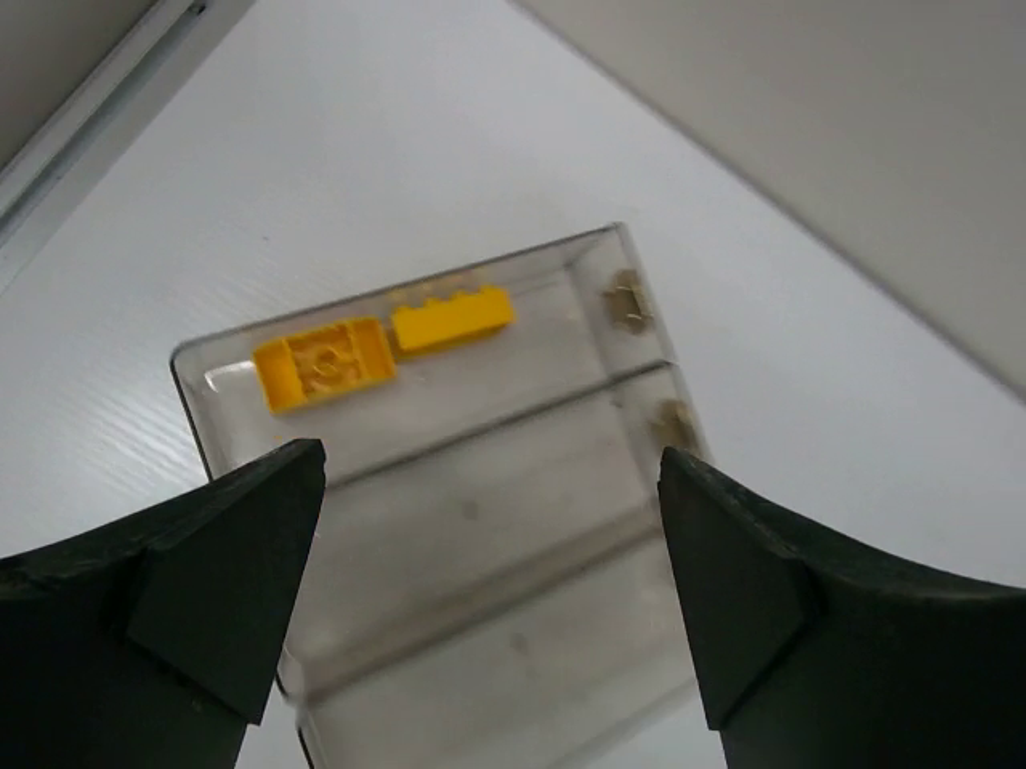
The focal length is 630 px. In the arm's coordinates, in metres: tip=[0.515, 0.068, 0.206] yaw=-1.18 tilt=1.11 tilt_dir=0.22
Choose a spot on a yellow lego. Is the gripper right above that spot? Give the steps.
Yellow lego: pixel (329, 361)
Going straight down, the gripper lands at: (378, 490)
Error right in the picture ≈ -0.031 m
Error up in the picture ≈ 0.057 m
Picture right, in the arm's axes = (cos(yaw), sin(yaw)) = (cos(-1.18), sin(-1.18)) = (0.381, -0.925)
Picture up, in the arm's axes = (-sin(yaw), cos(yaw)) = (0.925, 0.381)
Move = error right × picture right + error up × picture up = -0.031 × (0.381, -0.925) + 0.057 × (0.925, 0.381) = (0.041, 0.050) m
New position = tip + move = (0.515, 0.068) + (0.041, 0.050) = (0.556, 0.118) m
Length of the move = √(0.041² + 0.050²) = 0.065 m
Lined up (within 0.02 m)? 0.065 ≥ 0.02, so no
